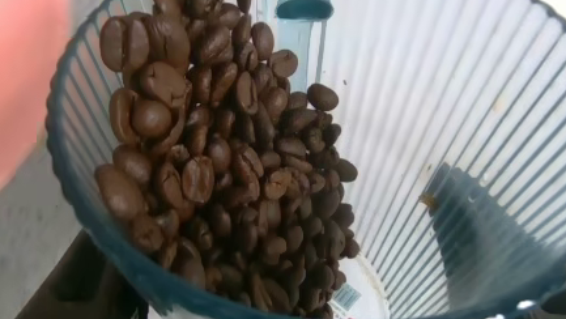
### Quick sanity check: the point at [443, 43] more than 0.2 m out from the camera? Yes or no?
no

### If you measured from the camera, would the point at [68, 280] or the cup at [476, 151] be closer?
point at [68, 280]

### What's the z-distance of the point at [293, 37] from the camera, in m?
0.140

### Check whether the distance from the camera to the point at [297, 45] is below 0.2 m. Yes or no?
yes

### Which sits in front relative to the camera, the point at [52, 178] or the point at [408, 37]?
point at [408, 37]

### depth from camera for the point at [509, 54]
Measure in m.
0.112

